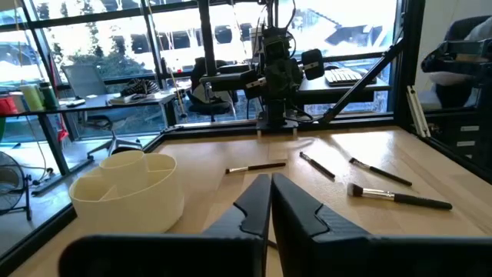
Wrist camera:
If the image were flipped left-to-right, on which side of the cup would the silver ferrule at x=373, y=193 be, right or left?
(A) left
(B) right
(A) left
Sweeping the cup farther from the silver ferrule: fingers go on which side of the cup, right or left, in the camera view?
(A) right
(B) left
(A) right
